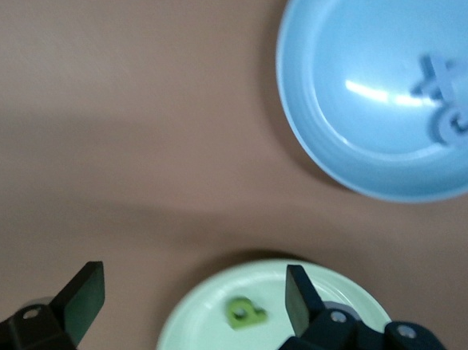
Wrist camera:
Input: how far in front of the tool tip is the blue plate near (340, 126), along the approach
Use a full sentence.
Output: Ignoring sideways offset, the blue plate near (340, 126) is ahead of the fingertips along the tool axis by 8.1 centimeters.
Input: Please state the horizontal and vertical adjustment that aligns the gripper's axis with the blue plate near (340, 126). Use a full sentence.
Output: Aligning the claw with the blue plate near (340, 126) in the end effector's frame takes 10.7 centimeters to the right and 8.3 centimeters up.
